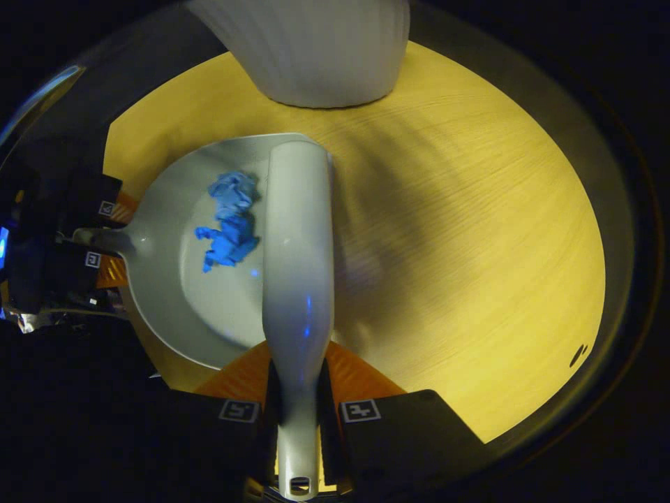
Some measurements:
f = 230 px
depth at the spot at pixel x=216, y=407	2.1 inches.
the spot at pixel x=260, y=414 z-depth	2.3 inches.
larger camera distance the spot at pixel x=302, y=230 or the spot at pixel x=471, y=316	The spot at pixel x=471, y=316.
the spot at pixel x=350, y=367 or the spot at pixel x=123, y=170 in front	The spot at pixel x=350, y=367.
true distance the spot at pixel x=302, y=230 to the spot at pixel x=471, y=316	6.5 inches.
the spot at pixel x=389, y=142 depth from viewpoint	6.6 inches.
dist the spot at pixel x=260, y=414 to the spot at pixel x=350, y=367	2.3 inches.
